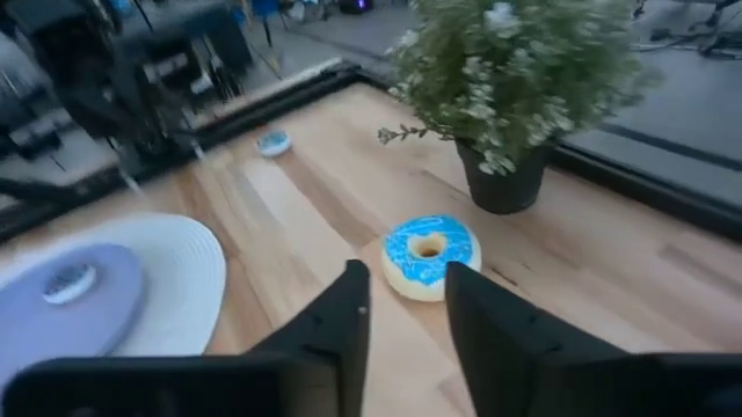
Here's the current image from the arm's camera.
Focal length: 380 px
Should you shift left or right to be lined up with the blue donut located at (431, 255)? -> right
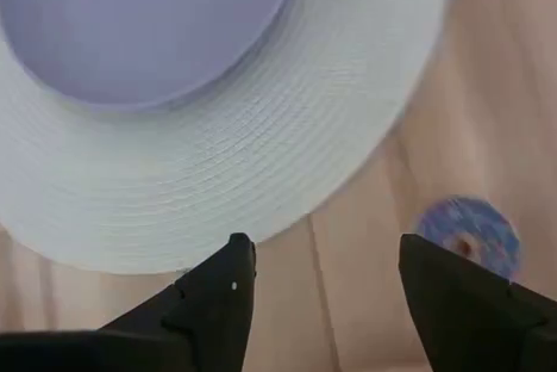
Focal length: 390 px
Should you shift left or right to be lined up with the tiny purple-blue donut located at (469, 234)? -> right
